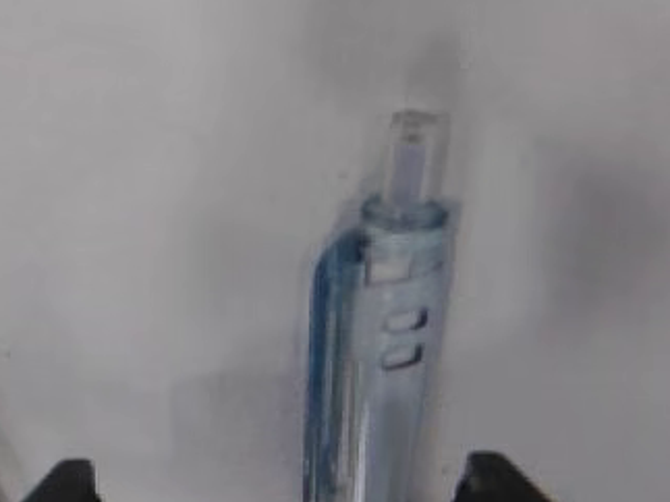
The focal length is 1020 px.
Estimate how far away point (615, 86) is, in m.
0.120
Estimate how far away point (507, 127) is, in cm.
12.3
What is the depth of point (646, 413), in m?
0.136
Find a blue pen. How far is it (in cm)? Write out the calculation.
Pixel: (361, 498)
Edge pixels: (304, 450), (416, 467)
Span in pixels = √((416 - 304)² + (467 - 450)²) = 113 px
Real span ≈ 1.5 cm
Distance = focal length · real span / span in pixels = 1020 · 1.5 / 113 = 13.5 cm
